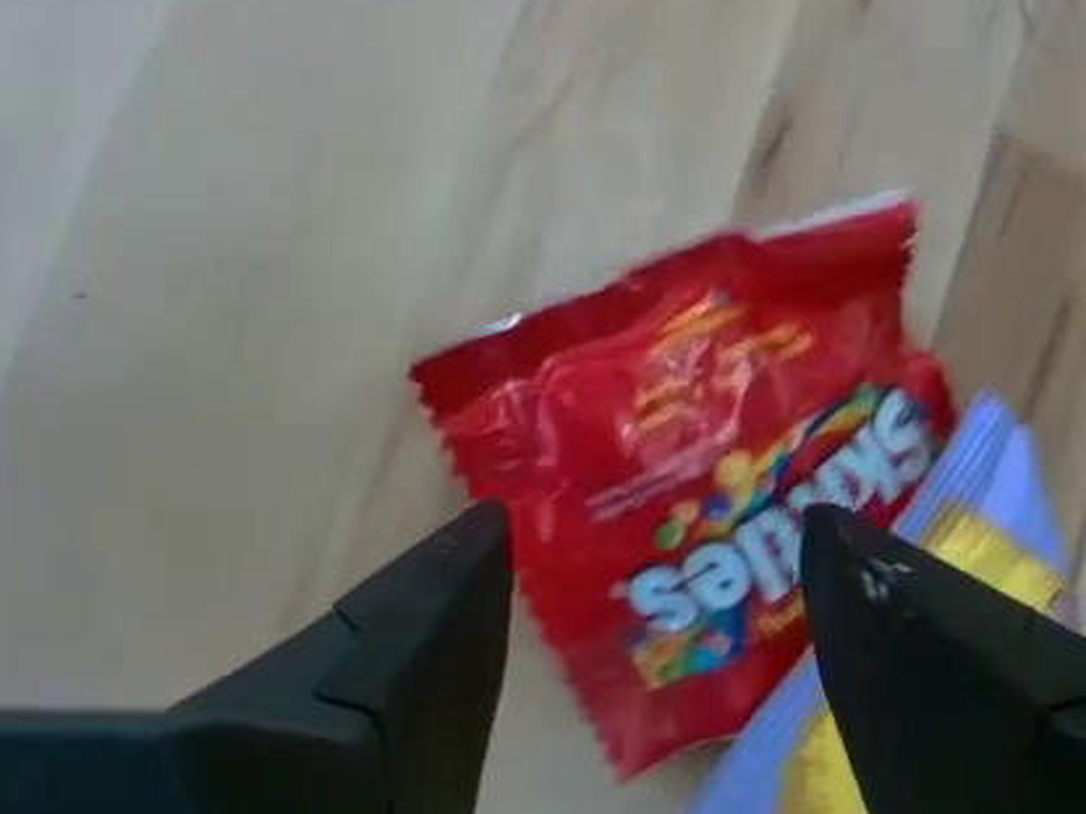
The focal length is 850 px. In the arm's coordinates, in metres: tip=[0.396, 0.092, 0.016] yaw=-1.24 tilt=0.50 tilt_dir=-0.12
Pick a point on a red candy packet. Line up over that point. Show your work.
Red candy packet: at (715, 393)
Spot straight below the gripper: (630, 539)
Gap right in the image ~ 0.013 m
Gap up in the image ~ 0.021 m
Image right, in the arm's axes = (cos(yaw), sin(yaw)) = (cos(-1.24), sin(-1.24)) = (0.325, -0.946)
Image up, in the arm's axes = (-sin(yaw), cos(yaw)) = (0.946, 0.325)
Move = gap right * image right + gap up * image up = 0.013 * (0.325, -0.946) + 0.021 * (0.946, 0.325) = (0.024, -0.005) m
Target = tip + move = (0.396, 0.092) + (0.024, -0.005) = (0.420, 0.087) m
Length of the move = sqrt(0.024**2 + (-0.005)**2) = 0.025 m
Lined up already (within 0.02 m)? 0.025 >= 0.02, so no
